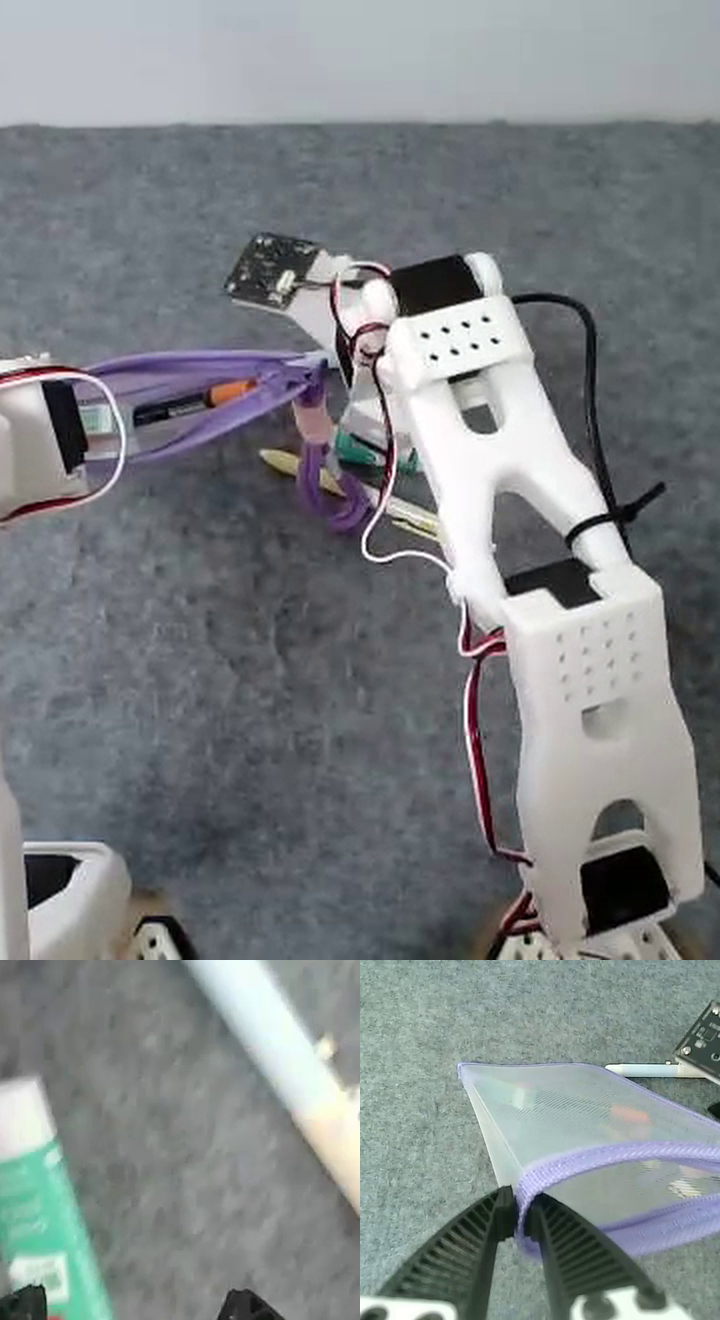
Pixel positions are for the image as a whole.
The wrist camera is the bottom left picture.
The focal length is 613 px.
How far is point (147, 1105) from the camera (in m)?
0.145
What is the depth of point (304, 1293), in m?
0.166
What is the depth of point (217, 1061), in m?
0.145
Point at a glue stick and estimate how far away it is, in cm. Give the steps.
Position in the image: (36, 1240)
Endpoints: (9, 1271), (90, 1244)
Apparent span = sqrt((90 - 9)**2 + (1271 - 1244)**2) = 85 px
Actual span ~ 2.0 cm
Distance from the camera = focal length * actual span / apparent span = 613 * 2.0 / 85 = 14.4 cm
